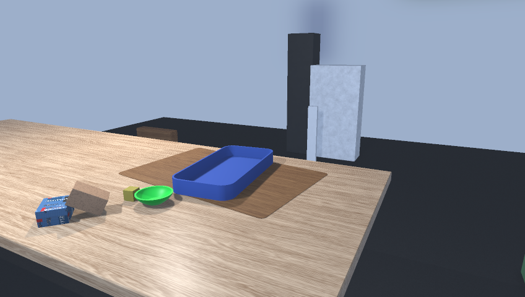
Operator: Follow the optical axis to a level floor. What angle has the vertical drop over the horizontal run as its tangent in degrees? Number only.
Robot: 16
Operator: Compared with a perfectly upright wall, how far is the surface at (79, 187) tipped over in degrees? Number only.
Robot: 60
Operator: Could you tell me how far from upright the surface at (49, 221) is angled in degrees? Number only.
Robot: 0
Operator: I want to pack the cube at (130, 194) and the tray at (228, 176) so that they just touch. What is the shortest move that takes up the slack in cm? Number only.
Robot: 7.9
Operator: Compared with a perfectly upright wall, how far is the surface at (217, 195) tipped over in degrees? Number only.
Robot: 0
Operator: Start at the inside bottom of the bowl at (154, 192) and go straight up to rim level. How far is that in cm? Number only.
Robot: 2.1
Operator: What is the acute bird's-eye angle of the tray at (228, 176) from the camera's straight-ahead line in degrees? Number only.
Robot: 21
